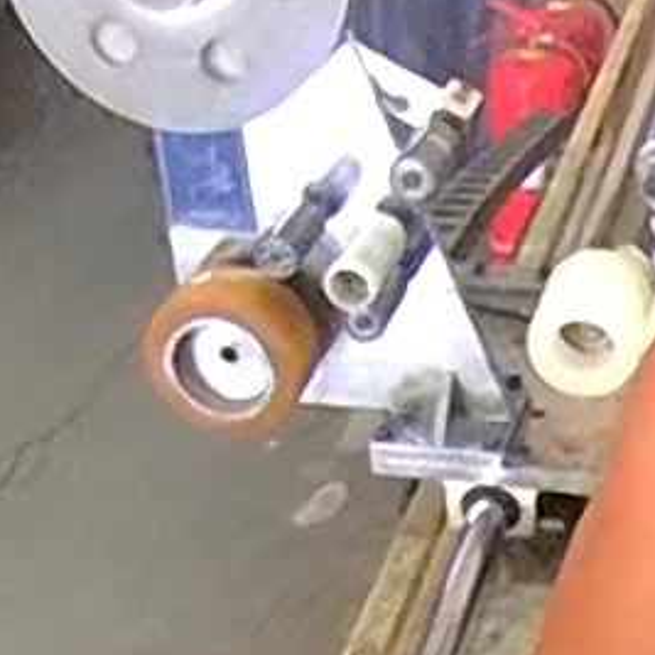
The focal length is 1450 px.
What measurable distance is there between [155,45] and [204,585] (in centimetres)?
141.6

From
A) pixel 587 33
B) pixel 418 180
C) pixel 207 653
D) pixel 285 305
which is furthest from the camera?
pixel 587 33

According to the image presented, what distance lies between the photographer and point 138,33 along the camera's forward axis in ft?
2.964

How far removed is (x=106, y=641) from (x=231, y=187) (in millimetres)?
1271

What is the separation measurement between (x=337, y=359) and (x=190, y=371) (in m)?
0.107

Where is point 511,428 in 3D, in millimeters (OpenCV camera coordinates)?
(133, 73, 1040)

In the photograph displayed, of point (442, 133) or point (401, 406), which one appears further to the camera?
point (401, 406)

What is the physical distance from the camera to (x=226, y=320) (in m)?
1.011

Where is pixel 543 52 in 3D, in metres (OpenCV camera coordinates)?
(0.343, -0.435, 2.313)

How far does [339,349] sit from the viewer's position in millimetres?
1041

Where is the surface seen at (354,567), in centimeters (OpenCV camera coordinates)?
(4.1, 36.1, 215.4)

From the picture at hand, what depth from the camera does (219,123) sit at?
0.940m

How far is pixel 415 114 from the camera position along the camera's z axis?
3.121 feet

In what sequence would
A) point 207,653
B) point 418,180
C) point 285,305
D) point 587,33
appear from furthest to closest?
point 587,33
point 207,653
point 285,305
point 418,180

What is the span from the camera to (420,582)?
1.017 meters

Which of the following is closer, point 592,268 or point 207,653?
point 592,268

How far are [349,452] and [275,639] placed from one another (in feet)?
1.183

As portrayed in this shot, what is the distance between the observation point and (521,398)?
1049mm

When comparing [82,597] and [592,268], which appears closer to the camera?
[592,268]

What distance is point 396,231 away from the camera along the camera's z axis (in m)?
0.971

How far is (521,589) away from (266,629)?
112.7 centimetres

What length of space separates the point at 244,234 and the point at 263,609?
1241 millimetres

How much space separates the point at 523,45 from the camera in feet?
7.718
